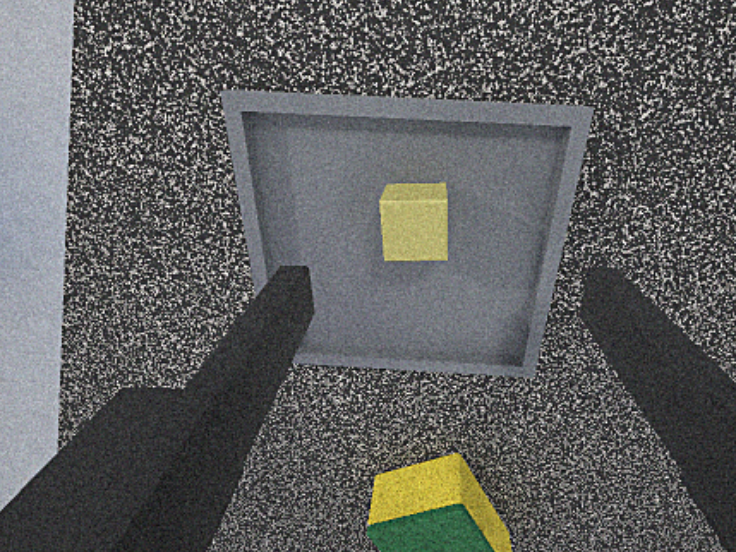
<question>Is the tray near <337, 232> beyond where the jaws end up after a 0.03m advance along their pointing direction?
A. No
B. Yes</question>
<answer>B</answer>
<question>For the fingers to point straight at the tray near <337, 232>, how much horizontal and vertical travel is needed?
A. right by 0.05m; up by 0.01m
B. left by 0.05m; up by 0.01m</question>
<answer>B</answer>
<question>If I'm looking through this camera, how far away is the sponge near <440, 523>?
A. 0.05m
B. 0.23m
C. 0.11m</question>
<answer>B</answer>
